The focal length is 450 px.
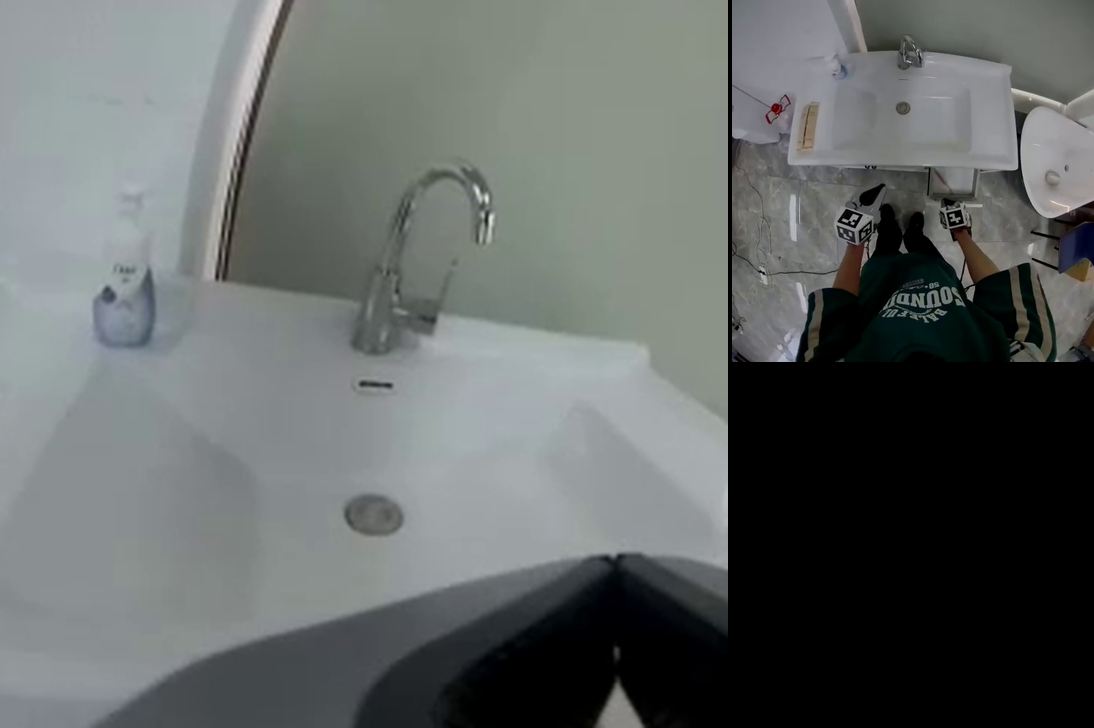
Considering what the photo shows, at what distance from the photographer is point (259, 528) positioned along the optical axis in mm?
511

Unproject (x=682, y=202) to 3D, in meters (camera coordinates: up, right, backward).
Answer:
(0.357, 0.631, -0.749)

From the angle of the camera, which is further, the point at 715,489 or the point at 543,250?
the point at 543,250

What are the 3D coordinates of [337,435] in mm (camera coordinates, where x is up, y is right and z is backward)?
(-87, -35, -592)

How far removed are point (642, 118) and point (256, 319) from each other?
75.6cm

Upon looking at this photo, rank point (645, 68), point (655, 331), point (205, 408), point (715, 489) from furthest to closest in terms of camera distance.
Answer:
point (655, 331), point (645, 68), point (205, 408), point (715, 489)

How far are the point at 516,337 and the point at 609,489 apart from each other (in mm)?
288

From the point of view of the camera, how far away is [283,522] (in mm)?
525

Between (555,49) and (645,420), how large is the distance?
2.146 ft

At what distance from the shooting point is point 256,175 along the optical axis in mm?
720

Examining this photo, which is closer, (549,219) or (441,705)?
(441,705)

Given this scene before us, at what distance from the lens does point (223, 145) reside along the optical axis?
66.7 cm

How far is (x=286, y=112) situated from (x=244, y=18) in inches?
6.51

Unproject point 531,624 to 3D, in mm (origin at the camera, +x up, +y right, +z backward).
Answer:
(-45, 24, -69)

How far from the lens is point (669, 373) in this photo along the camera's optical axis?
924mm

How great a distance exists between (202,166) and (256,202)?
0.137 meters

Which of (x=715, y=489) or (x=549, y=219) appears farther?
(x=549, y=219)

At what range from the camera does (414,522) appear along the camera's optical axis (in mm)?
539

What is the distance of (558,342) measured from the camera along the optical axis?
707mm

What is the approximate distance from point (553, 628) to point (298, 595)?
42.2cm

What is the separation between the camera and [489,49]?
641mm

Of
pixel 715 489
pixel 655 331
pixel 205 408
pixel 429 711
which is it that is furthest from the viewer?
pixel 655 331

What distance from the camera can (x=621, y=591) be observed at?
8.1 centimetres
